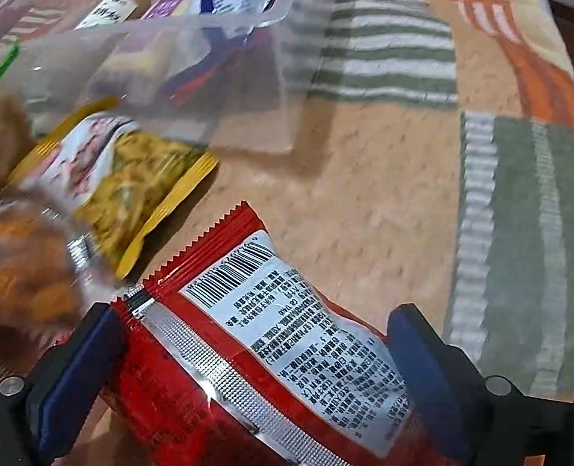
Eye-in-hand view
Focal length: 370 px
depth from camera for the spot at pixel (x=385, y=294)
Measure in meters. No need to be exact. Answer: 0.13 meters
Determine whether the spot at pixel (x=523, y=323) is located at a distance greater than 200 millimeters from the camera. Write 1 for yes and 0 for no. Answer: 0
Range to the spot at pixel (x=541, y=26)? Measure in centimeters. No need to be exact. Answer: 30 centimeters
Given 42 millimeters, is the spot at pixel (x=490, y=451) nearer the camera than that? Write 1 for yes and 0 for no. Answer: 0
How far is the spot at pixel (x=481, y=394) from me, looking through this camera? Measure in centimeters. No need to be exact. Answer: 7 centimeters
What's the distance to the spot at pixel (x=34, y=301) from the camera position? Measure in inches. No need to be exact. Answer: 5 inches
